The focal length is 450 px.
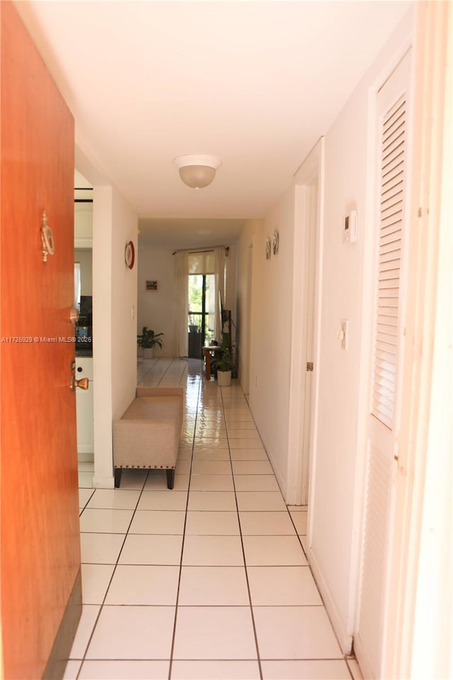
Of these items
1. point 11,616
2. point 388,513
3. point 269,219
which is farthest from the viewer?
point 269,219

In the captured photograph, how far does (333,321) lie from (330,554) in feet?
3.42

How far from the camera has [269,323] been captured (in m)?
4.11

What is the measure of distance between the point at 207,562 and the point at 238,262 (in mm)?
6137

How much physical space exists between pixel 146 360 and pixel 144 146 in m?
7.63

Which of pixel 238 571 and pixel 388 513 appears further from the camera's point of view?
pixel 238 571

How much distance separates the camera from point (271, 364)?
13.0 ft

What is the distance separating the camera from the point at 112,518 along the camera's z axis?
112 inches

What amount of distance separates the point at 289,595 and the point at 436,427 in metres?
1.59

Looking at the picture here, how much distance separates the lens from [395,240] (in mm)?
1429

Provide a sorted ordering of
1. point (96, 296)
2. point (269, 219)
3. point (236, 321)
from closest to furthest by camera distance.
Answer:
point (96, 296) → point (269, 219) → point (236, 321)

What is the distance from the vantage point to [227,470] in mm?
3668

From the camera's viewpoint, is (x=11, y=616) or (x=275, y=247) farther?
(x=275, y=247)

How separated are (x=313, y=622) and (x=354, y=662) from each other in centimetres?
24

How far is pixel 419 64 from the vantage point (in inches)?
37.3

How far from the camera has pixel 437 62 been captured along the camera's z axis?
0.89 m

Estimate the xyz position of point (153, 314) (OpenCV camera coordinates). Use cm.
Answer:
(-166, -57, 1029)

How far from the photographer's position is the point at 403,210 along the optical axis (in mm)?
1325

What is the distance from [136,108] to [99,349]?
177 cm

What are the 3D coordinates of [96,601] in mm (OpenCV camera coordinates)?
(-585, 1179, 2049)

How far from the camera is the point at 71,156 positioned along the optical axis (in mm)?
1789

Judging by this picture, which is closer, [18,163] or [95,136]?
[18,163]

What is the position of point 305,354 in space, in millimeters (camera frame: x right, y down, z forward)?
(517, 95, 2980)
